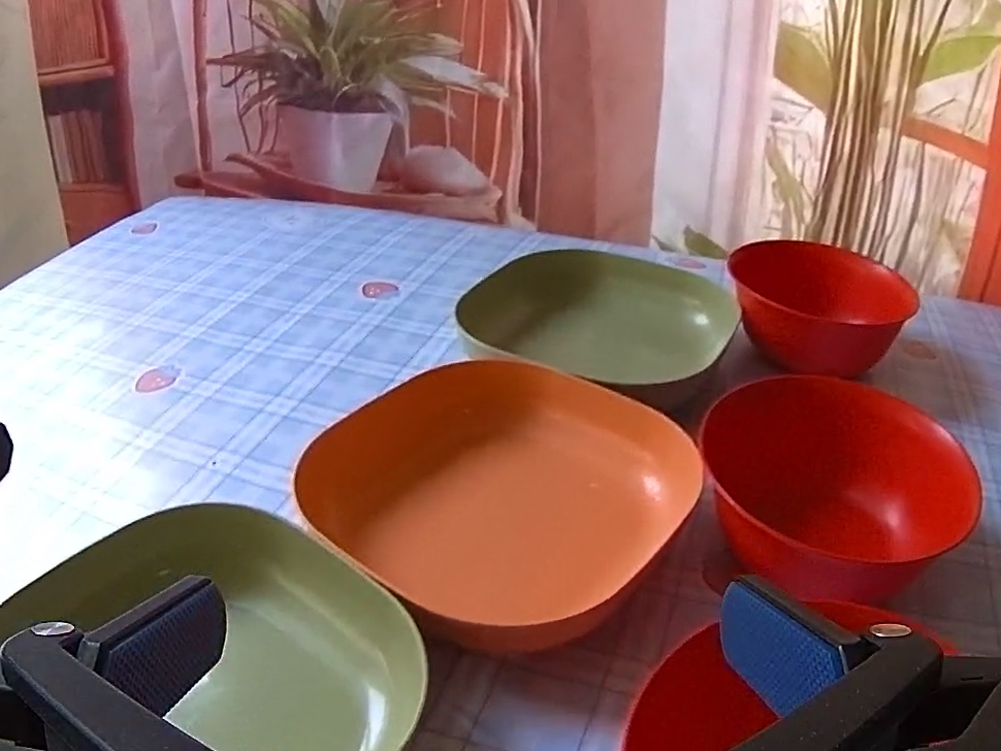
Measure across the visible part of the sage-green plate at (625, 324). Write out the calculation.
Actual span ≈ 14.6 cm
Edge pixels: (476, 284), (722, 353)
Span in pixels = √((722 - 476)² + (353 - 284)²) = 255 px
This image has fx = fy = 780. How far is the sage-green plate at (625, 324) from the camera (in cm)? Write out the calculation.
Depth = focal length × actual span / span in pixels = 780 × 14.6 / 255 = 44.7 cm
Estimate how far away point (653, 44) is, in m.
0.59
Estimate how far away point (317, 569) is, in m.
0.27
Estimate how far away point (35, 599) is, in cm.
24.3
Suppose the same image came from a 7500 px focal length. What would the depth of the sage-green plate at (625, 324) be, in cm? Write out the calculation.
Depth = focal length × actual span / span in pixels = 7500 × 14.6 / 255 = 429.4 cm
